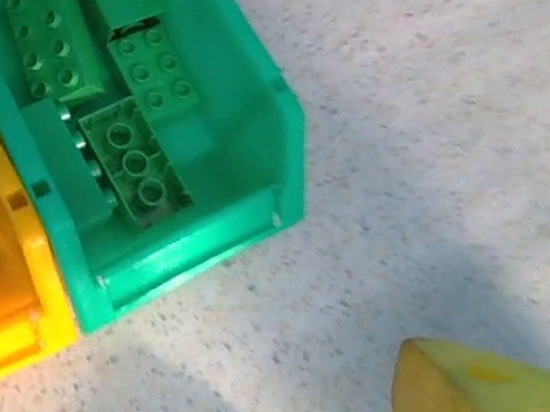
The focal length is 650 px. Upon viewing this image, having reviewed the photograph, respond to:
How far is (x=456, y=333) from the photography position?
0.376 meters

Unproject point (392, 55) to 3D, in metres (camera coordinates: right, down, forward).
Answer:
(0.072, -0.093, 0.405)

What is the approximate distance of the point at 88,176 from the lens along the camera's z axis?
28.9 cm

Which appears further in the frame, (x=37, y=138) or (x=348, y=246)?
(x=348, y=246)

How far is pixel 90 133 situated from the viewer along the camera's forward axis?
12.09 inches

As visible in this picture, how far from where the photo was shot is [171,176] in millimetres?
316

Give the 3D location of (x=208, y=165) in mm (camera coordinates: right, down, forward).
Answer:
(-36, -22, 343)

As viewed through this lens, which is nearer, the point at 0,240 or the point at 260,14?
the point at 0,240

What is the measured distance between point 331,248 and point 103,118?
141 millimetres

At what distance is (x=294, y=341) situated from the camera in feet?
1.128

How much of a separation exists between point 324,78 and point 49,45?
162 mm

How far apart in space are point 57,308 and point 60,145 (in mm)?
76

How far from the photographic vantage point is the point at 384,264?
37.1 cm

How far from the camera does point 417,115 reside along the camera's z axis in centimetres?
40.1

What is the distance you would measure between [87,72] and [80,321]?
0.394 ft

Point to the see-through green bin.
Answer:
(268,153)

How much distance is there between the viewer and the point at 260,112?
0.973 feet
